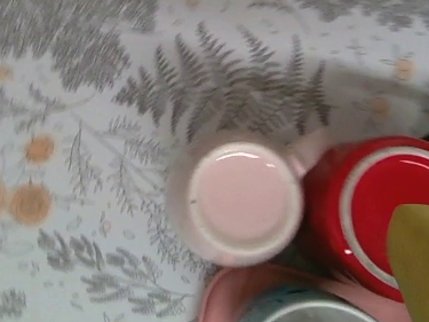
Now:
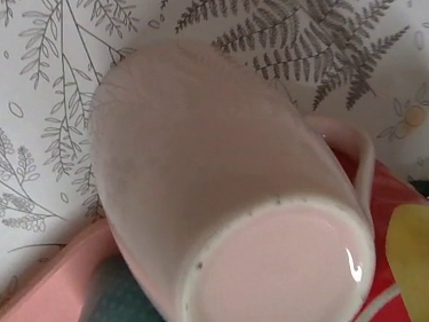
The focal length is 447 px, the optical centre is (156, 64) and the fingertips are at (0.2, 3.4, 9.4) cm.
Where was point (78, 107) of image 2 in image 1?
[161, 214]
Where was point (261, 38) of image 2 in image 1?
[239, 118]
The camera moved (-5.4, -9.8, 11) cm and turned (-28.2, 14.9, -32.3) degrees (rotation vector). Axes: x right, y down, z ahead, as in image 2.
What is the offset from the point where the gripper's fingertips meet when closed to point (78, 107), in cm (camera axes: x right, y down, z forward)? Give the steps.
Match in image 1: (161, 214)
Lens distortion: small
Corrected for the turn = (161, 214) rotated by (28.2, -14.9, 32.3) degrees = (27, -55)
Parallax in y = -55 − 107 = -162 px
Pixels from centre = -55 − 64 = -119 px
Depth = (focal length × move down − pixels from centre × move ahead) / parallax = (447 × (-9.8) − (-119) × 11) / (-162) = (-4380.6 − (-1309)) / (-162) = -3071.6 / (-162) = 19.0 cm
Right of the camera = (x − centre x) × depth / focal length = (78 − 156) × 19.0 / 447 = -3.3 cm
Down from the camera = (y − centre y) × depth / focal length = (107 − 64) × 19.0 / 447 = 1.8 cm
Offset = (right, down, depth) − fingertips = (-3.3, 1.8, 19.0) − (0.2, 3.4, 9.4) = (-3.5, -1.6, 9.6) cm
Is that point where the fingertips would close? no
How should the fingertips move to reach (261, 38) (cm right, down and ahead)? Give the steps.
Match in image 1: (239, 118)
Lens distortion: small
Corrected for the turn = (239, 118) rotated by (28.2, -14.9, 32.3) degrees = (147, -94)
Parallax in y = -94 − 38 = -132 px
Pixels from centre = -94 − 64 = -158 px
Depth = (focal length × move down − pixels from centre × move ahead) / parallax = (447 × (-9.8) − (-158) × 11) / (-132) = (-4380.6 − (-1738)) / (-132) = -2642.6 / (-132) = 20.0 cm
Right of the camera = (x − centre x) × depth / focal length = (261 − 156) × 20.0 / 447 = 4.7 cm
Down from the camera = (y − centre y) × depth / focal length = (38 − 64) × 20.0 / 447 = -1.2 cm
Offset = (right, down, depth) − fingertips = (4.7, -1.2, 20.0) − (0.2, 3.4, 9.4) = (4.5, -4.6, 10.6) cm
Is that point where the fingertips would close? no
